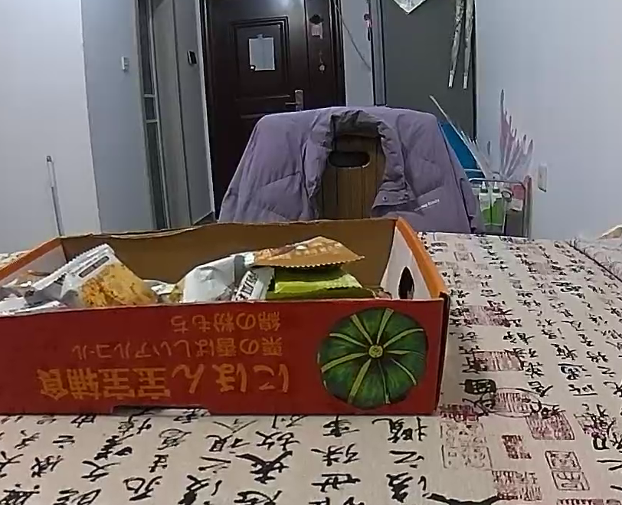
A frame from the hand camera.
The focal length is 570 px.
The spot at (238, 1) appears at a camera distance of 4.614 m.
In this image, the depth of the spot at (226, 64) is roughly 4.765 m.
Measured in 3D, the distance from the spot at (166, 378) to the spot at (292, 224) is 0.235 m.
